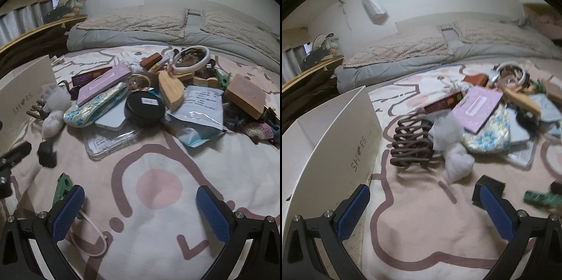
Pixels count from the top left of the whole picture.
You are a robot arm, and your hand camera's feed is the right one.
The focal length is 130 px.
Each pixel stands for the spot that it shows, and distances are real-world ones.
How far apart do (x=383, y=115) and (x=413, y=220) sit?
285 mm

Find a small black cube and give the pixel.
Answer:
(492, 185)

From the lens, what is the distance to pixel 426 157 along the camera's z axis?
6.36 inches

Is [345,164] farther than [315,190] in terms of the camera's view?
Yes

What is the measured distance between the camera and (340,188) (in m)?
0.121

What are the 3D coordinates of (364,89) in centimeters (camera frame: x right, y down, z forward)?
(-10.9, -9.8, 22.2)

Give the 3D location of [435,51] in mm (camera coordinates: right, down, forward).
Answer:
(74, -523, 655)

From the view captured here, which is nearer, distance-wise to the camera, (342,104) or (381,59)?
(342,104)

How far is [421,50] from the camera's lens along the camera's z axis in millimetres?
661

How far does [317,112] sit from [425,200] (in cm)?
32.2

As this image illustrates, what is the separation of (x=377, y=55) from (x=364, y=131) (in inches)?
27.69

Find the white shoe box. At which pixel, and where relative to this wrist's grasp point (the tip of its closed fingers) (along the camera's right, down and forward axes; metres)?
(317,151), offset (-0.102, -0.034, -0.030)

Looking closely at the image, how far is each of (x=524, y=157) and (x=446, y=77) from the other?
36.6 cm

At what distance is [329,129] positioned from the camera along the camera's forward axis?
0.121 metres

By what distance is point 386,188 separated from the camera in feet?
0.566

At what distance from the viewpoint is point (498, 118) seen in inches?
6.59

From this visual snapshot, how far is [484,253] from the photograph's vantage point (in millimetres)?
82

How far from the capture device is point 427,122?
19.5 cm

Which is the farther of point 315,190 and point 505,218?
point 315,190
